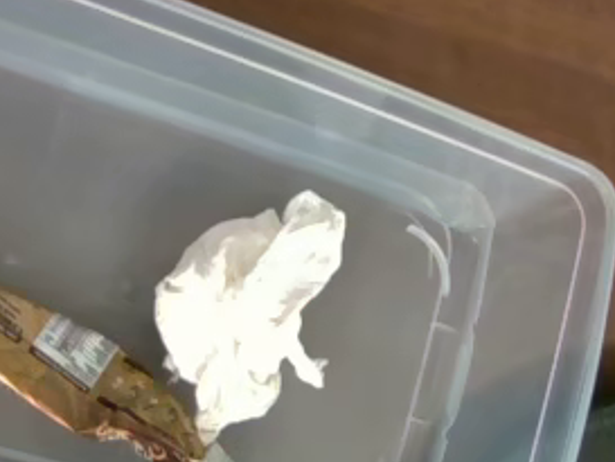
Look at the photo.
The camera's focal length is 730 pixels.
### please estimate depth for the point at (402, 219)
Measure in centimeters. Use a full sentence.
The estimated depth of the point at (402, 219) from the camera is 36.2 centimeters.

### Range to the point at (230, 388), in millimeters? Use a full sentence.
The camera sees the point at (230, 388) at a depth of 303 millimeters.

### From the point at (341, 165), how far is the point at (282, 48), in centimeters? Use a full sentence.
The estimated distance from the point at (282, 48) to the point at (341, 165) is 9.9 centimeters.

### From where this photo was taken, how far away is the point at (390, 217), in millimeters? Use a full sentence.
Seen from the camera, the point at (390, 217) lies at a depth of 361 millimeters.

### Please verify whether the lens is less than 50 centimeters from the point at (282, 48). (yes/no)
Yes.

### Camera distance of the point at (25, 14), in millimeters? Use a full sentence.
The point at (25, 14) has a depth from the camera of 292 millimeters.

